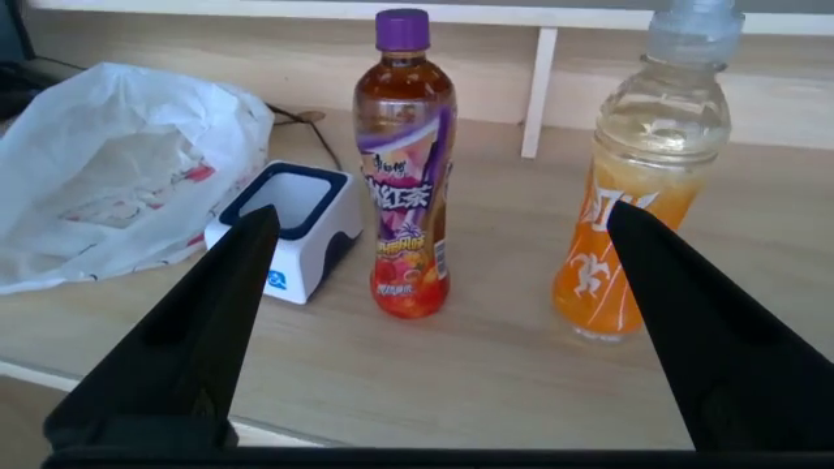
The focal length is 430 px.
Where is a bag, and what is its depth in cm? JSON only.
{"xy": [117, 170], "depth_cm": 55.0}
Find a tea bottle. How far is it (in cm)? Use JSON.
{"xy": [408, 170], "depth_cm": 25.6}
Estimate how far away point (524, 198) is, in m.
0.478
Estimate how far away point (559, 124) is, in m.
0.617
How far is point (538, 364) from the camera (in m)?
0.315
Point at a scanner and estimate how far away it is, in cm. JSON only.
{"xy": [293, 228], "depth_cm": 34.0}
